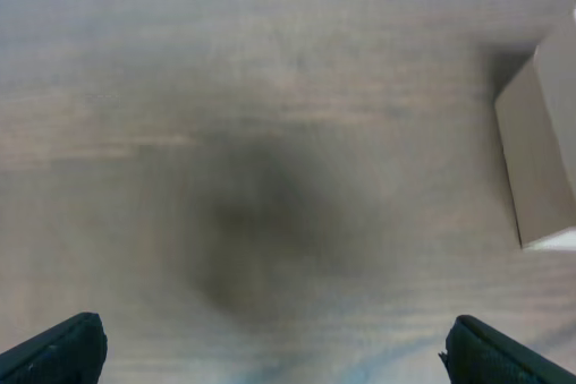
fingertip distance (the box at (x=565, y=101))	0.255 metres
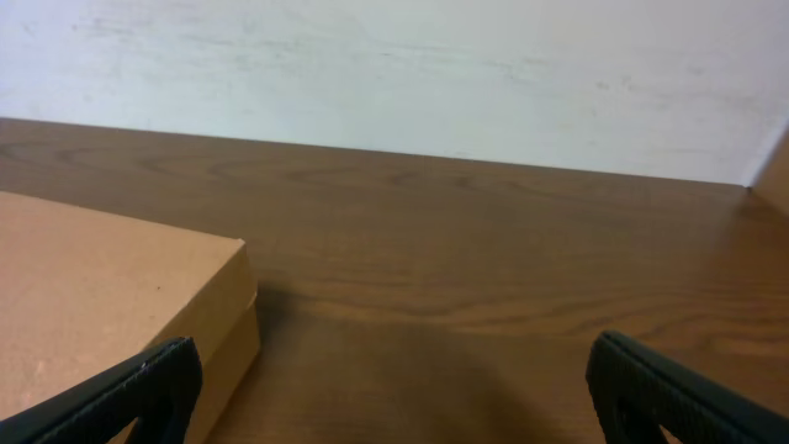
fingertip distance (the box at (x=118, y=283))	0.173 metres
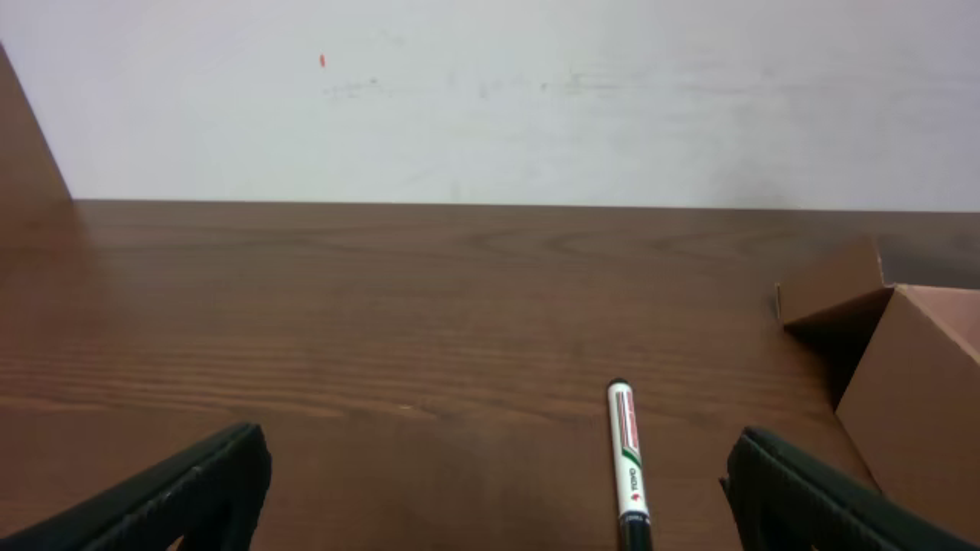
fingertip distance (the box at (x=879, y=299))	0.298 metres
